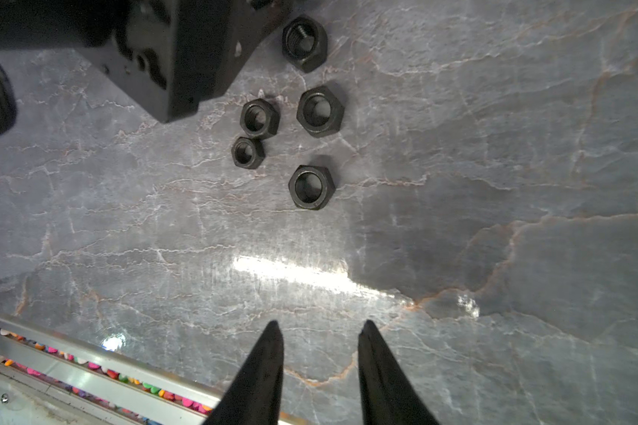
Would the tool's pointing direction hit within 30 millimeters of the black nut seen at [320, 119]? Answer in JSON.
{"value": false}

You're trying to reach the neighbour nut seen at [260, 116]. Move left or right? Answer in JSON.
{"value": "left"}

Question for the scene: gripper goes 200 millimeters ahead in its facing direction — is the black nut seen at [320, 119] still beyond it? Answer in JSON.
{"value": false}

